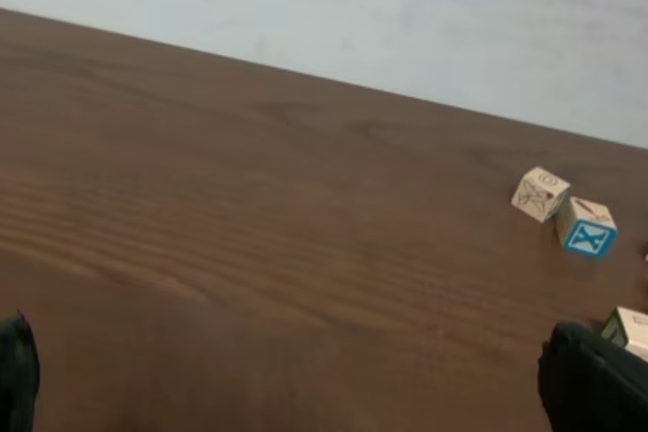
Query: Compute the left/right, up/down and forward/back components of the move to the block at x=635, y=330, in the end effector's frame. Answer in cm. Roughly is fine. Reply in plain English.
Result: The TCP reaches the block at x=635, y=330 after a tool-frame translation of 20 cm to the right, 16 cm down and 17 cm forward.
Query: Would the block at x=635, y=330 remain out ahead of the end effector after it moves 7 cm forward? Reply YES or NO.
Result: YES.
